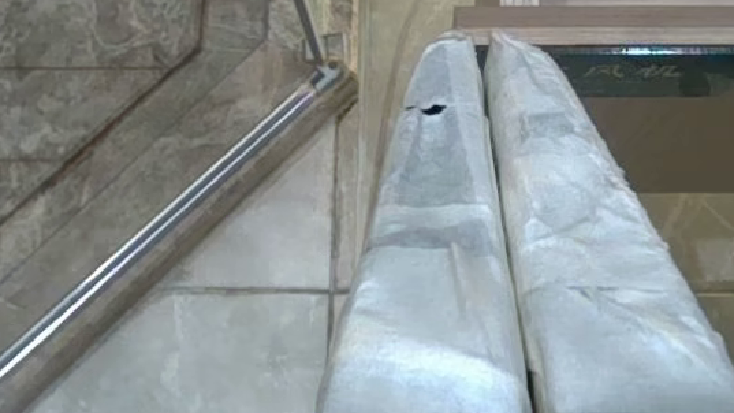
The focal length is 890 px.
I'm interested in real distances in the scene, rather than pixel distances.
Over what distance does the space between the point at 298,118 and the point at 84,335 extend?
222 mm

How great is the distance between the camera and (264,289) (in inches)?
26.97

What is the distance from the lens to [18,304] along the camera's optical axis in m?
0.668

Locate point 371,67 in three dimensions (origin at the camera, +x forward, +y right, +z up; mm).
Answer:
(720, 4, 114)

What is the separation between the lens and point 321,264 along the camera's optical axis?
2.254 ft

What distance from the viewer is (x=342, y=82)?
0.684 m

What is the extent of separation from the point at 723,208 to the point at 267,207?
358 mm

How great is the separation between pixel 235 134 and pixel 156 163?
0.065m

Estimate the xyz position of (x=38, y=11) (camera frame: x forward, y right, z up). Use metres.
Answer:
(0.721, -0.267, 0.160)

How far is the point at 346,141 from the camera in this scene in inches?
27.66

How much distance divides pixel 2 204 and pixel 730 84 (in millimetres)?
556

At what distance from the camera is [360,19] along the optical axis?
71.5 centimetres

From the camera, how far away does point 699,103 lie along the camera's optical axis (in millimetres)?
330

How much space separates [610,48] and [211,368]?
472 millimetres

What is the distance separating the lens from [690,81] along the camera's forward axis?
1.008ft

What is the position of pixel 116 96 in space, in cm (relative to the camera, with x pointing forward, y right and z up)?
(70.6, -19.8, 8.8)

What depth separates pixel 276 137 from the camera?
2.218 ft
